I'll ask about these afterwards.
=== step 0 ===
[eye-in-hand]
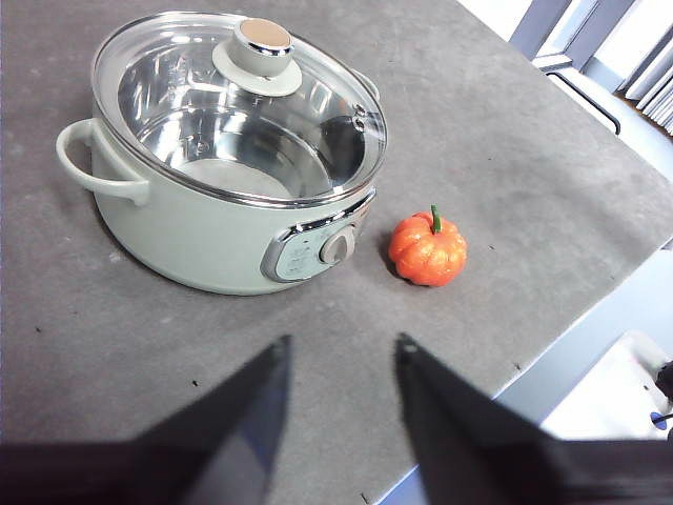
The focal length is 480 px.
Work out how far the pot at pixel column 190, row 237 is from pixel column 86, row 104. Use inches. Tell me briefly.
roughly 11.0 inches
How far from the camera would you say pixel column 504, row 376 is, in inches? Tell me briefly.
Depth: 18.8 inches.
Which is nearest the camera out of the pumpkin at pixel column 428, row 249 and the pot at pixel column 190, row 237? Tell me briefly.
Looks like the pot.
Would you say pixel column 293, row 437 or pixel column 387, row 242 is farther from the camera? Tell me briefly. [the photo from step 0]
I'd go with pixel column 387, row 242.
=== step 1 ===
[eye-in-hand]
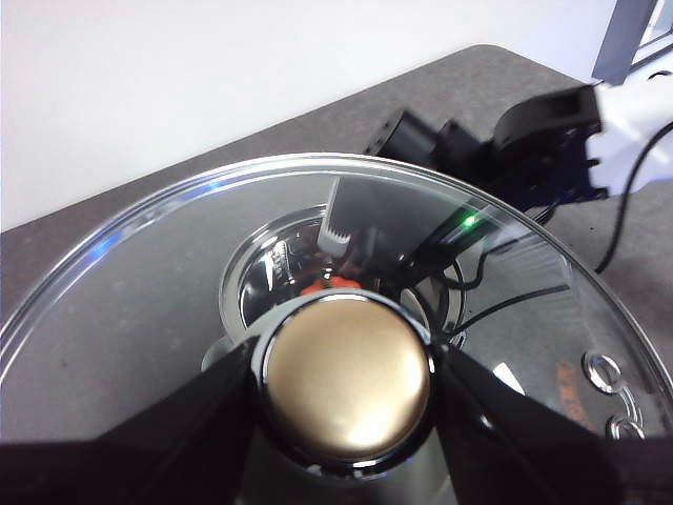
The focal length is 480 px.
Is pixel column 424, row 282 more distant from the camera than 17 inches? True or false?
false
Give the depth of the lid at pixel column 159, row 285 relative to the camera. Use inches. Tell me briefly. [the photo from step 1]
It's roughly 7.4 inches from the lens.
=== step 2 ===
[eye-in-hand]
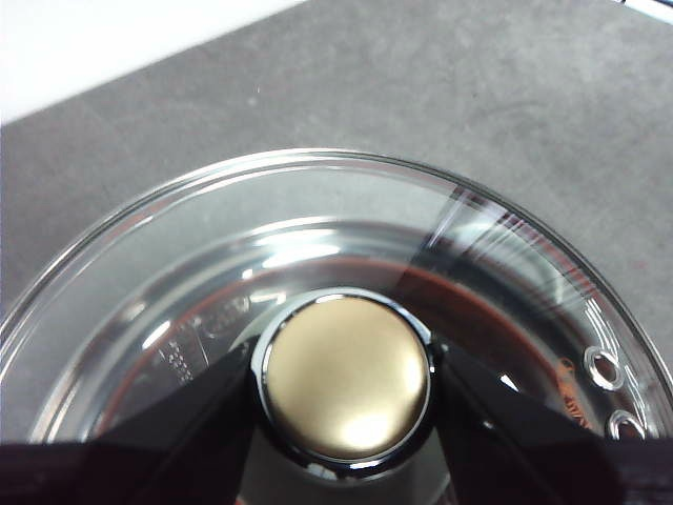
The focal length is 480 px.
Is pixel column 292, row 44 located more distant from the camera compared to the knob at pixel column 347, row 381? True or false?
true
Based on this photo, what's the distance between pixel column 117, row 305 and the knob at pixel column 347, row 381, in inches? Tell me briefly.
Straight line: 4.4 inches.
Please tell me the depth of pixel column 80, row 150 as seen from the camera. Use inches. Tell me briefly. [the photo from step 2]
The depth is 18.6 inches.
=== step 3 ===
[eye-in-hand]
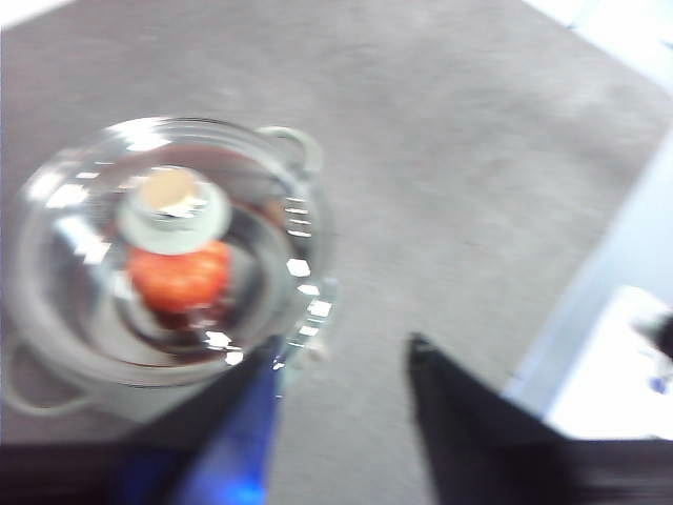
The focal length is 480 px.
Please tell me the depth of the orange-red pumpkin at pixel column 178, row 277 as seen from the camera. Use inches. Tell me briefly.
Maybe 14.9 inches.
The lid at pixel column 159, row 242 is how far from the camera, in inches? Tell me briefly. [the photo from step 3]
Maybe 13.3 inches.
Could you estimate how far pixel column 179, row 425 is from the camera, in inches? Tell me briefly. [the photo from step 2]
Pixel column 179, row 425 sits about 3.3 inches away.
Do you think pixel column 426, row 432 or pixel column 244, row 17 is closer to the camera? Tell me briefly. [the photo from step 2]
It's pixel column 426, row 432.
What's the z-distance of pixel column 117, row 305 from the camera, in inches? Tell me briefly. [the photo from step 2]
It's roughly 7.0 inches from the lens.
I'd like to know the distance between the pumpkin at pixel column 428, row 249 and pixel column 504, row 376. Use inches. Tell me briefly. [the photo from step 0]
I get 5.7 inches.
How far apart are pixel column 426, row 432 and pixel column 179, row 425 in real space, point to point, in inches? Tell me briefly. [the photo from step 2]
About 2.1 inches, straight-line.
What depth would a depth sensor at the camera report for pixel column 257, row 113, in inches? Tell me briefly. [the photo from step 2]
20.5 inches or so.
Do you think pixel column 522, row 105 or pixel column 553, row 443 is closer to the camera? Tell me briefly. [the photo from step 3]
It's pixel column 553, row 443.
